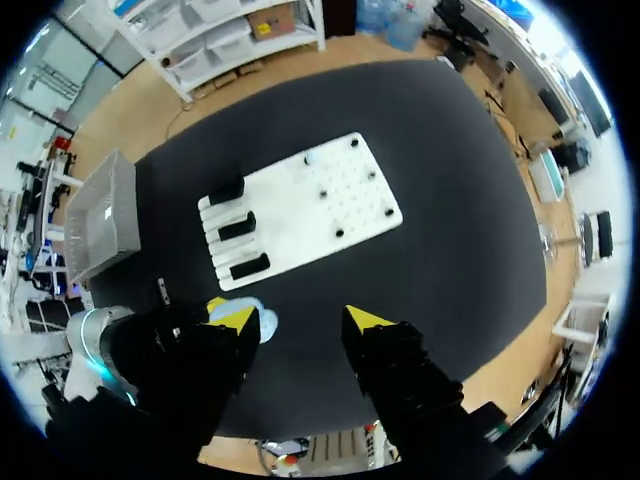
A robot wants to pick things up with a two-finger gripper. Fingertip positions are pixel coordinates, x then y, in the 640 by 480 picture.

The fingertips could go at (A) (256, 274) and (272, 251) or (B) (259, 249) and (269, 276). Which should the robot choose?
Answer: B

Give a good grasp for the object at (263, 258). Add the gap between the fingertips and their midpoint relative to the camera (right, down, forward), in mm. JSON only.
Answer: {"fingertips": [[249, 253], [259, 280]], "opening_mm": 41, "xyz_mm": [-76, 48, 297]}

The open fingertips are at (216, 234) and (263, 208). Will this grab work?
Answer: Yes

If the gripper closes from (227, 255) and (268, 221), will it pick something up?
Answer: No

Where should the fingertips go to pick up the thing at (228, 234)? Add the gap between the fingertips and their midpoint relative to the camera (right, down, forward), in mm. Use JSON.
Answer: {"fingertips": [[238, 216], [246, 242]], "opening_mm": 41, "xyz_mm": [-97, -6, 304]}

